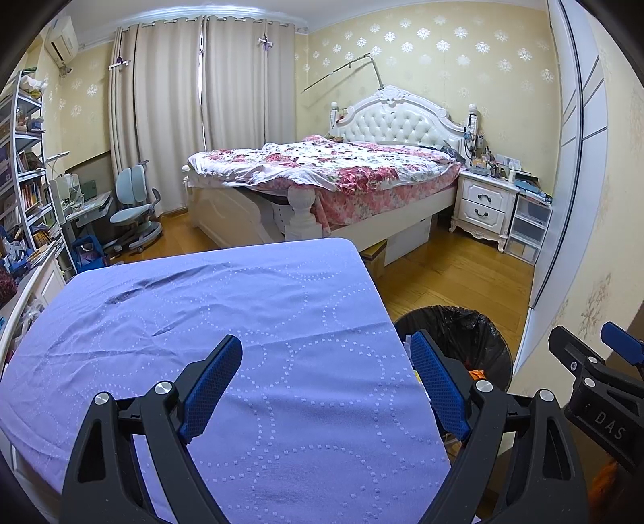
Depth-wise, which is further back, the surface at 385,141 or the surface at 281,421?
the surface at 385,141
Depth-wise, which is further back, the surface at 195,375 or the surface at 149,224?
the surface at 149,224
Depth-wise, which is further back, the surface at 390,299 or the surface at 297,321?
the surface at 390,299
What distance separates the surface at 364,434 from the camera?
7.1 inches
Between the surface at 297,321 and the surface at 364,434, what's the distance?
6.6 inches
Kindly provide the distance between the surface at 385,141 and the surface at 149,224.
104.9 inches
how far between the surface at 281,421 and the surface at 390,299
43.8 inches
